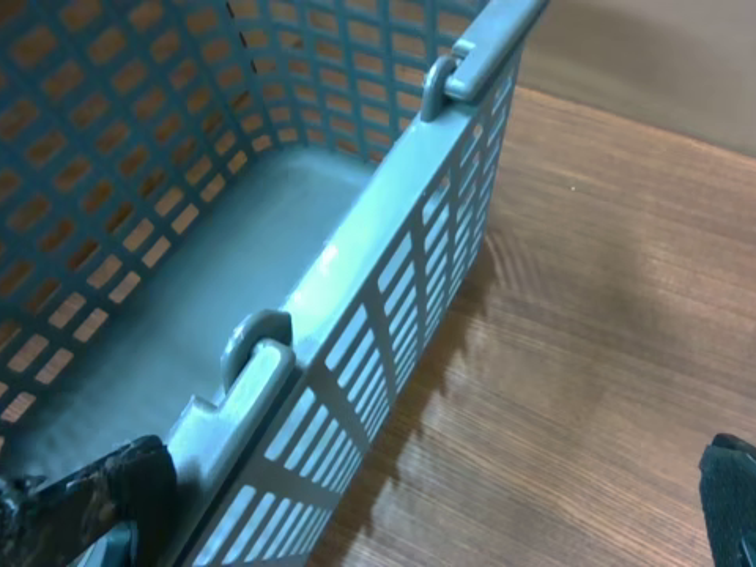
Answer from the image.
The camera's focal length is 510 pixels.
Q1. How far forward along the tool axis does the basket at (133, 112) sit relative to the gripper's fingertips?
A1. Approximately 0.294 m.

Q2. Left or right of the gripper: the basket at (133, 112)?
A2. Left.

